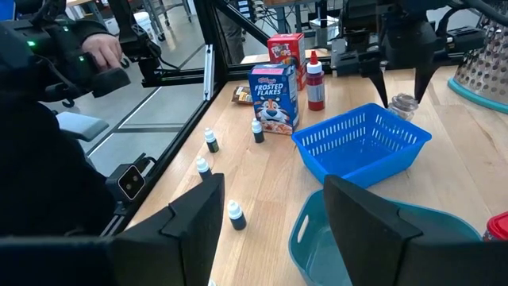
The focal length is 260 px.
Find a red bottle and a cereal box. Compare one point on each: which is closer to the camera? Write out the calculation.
Red bottle: pixel (314, 68), depth ≈ 48.0 cm
Cereal box: pixel (272, 78), depth ≈ 42.7 cm
Comparison: 42.7 < 48.0
Answer: cereal box
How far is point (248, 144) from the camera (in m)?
0.489
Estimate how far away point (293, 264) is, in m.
0.293
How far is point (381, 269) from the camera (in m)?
0.068
